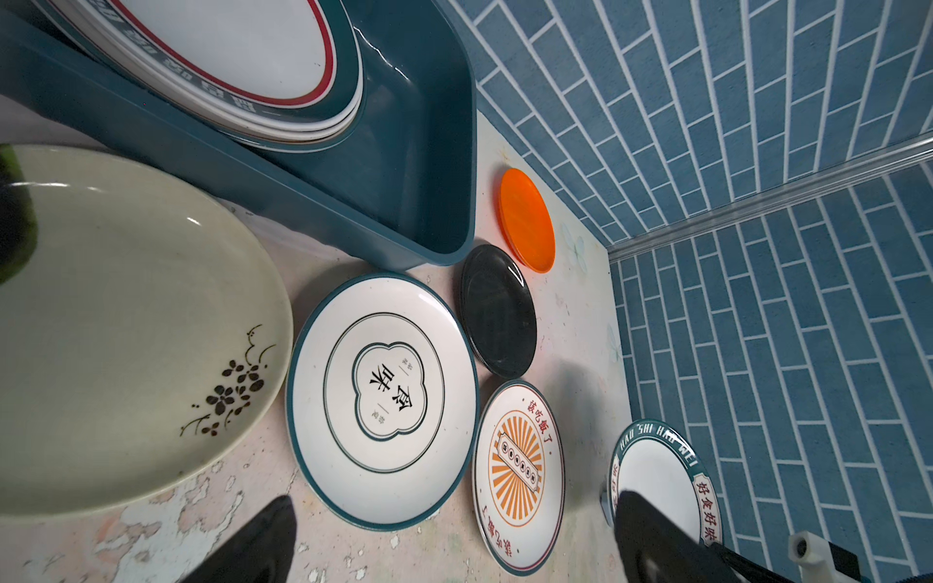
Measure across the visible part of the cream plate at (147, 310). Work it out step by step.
True size ≈ 14.8 cm
Edges: (146, 166), (146, 495)
Apparent size = 495 − 166 = 329 px
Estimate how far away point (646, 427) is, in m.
0.40
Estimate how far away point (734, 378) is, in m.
0.67
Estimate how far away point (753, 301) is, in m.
0.68
